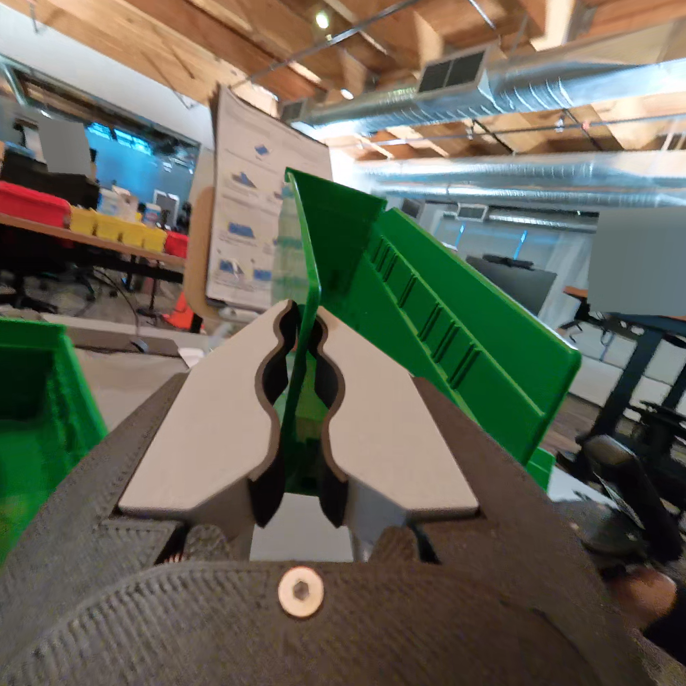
Between the spot at pixel <654, 602> and the spot at pixel <123, 533>, the one closer to the camera is the spot at pixel <123, 533>.
The spot at pixel <649, 138> has a depth from the camera of 450 cm.
The depth gap between the spot at pixel <482, 299> and the farther spot at pixel <570, 67> is 243 cm.
The camera depth at the spot at pixel <284, 239> is 23 cm.
The estimated depth of the spot at pixel <664, 78> from the camera is 243 cm.
